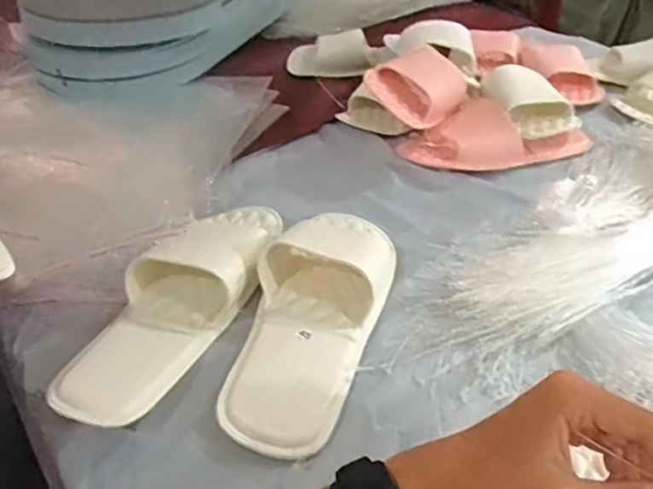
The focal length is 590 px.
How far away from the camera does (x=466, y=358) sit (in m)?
0.48

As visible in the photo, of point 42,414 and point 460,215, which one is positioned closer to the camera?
point 42,414

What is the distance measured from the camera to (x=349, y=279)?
0.52m

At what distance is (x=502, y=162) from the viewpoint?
679 mm

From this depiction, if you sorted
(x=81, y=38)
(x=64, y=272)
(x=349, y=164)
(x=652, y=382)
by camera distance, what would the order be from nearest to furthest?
(x=652, y=382), (x=64, y=272), (x=349, y=164), (x=81, y=38)

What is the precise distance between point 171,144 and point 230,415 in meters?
0.36

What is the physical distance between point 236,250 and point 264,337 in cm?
9.1

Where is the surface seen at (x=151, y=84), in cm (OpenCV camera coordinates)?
(-25.3, -23.2, 85.1)

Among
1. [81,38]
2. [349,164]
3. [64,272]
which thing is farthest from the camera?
[81,38]

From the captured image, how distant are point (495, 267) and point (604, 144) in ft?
1.01

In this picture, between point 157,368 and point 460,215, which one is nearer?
point 157,368

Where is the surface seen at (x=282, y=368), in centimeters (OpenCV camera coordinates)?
(-3.4, 9.8, 46.4)

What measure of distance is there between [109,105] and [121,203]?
0.845 feet

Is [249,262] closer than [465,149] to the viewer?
Yes

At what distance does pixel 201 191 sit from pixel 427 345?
322mm

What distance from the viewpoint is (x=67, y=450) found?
0.45m

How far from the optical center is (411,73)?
0.69 meters

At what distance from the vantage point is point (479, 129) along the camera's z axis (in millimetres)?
676

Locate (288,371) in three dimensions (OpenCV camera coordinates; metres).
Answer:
(-0.030, 0.100, 0.463)

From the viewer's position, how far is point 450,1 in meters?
1.05

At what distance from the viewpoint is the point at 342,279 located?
527 mm

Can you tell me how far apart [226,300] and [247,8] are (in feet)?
2.01

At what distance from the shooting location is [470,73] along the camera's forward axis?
784 millimetres
